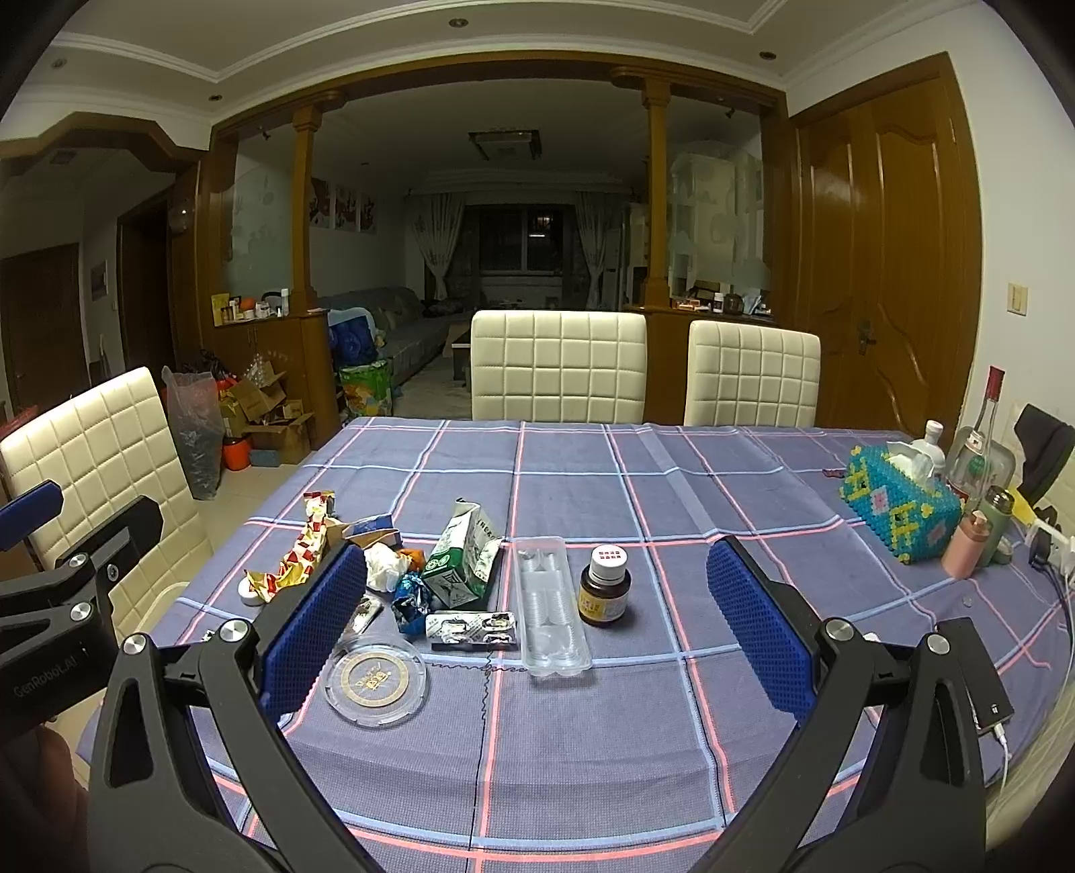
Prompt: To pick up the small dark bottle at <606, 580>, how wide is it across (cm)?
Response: 4.2 cm

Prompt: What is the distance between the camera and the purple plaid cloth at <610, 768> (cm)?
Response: 20.9 cm

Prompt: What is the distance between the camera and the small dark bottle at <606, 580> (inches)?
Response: 12.9 in

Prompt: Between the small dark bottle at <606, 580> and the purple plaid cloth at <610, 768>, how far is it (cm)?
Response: 15.9 cm

